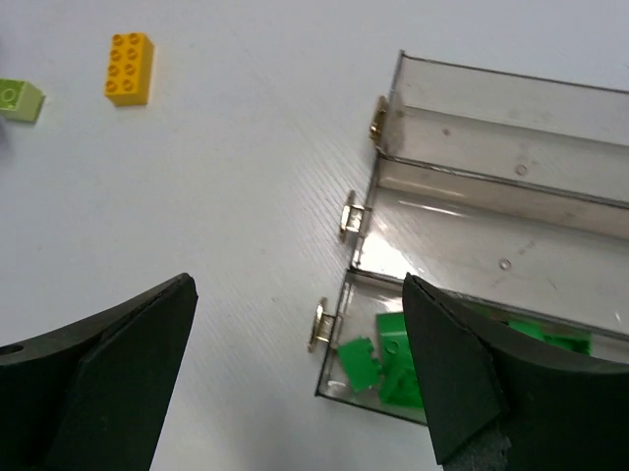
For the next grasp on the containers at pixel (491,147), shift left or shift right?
right

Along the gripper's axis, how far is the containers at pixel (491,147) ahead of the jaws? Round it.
~18 centimeters

